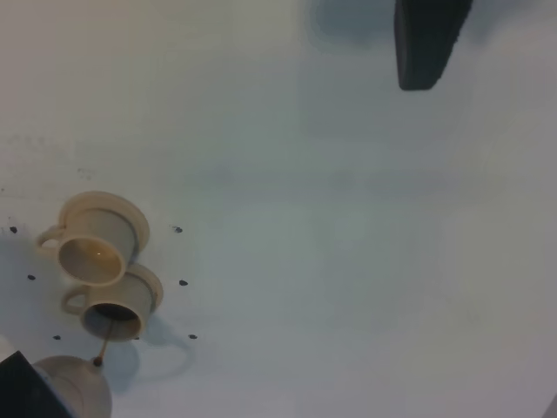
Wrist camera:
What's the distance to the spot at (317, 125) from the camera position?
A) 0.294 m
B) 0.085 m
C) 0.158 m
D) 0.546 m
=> A
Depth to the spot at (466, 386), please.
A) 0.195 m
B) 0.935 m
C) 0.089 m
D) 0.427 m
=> D
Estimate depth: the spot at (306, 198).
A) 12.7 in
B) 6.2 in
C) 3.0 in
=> A
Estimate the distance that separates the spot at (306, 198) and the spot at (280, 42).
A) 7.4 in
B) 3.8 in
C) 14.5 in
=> B
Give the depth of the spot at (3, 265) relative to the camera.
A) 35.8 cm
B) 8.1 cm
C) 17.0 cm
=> A
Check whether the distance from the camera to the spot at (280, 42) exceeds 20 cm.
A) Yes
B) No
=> A
